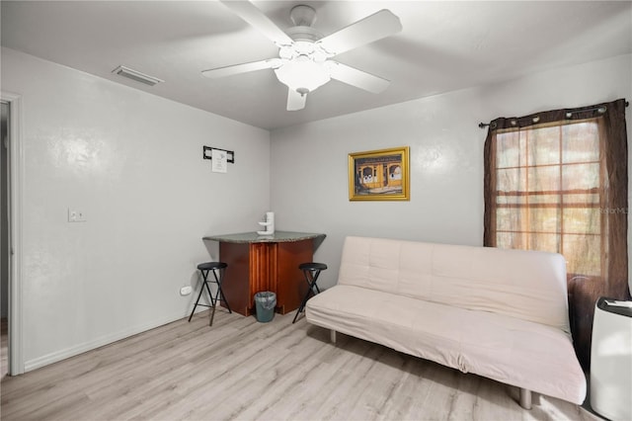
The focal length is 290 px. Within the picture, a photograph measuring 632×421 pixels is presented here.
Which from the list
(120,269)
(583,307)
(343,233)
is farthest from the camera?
(343,233)

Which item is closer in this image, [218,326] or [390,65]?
[390,65]

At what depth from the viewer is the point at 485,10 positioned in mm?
1637

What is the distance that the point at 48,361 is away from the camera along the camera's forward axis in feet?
7.45

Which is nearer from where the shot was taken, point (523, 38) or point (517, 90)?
point (523, 38)

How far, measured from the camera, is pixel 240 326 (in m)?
2.98

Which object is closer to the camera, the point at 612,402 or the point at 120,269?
the point at 612,402

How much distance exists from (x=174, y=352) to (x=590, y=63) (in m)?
4.09

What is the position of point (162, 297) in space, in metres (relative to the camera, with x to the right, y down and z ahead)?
(-1.61, 0.91, 3.00)

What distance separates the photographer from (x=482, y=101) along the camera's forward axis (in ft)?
8.76

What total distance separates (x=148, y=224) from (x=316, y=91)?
2129mm

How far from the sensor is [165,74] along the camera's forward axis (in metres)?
2.45

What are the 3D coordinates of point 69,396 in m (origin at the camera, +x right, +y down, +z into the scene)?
(-1.63, 1.23, 1.90)

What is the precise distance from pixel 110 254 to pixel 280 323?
1762 mm

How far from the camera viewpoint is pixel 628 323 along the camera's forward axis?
5.25 feet

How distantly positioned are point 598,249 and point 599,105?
109 cm

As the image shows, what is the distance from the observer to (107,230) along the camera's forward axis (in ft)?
8.50

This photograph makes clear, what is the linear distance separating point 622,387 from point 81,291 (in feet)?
12.5

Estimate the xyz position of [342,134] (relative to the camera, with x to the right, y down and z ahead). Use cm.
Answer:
(32, -93, 354)

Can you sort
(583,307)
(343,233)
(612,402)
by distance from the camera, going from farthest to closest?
(343,233), (583,307), (612,402)

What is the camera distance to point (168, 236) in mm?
3035

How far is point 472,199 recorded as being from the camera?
2.72 meters

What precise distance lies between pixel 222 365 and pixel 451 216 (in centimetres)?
245
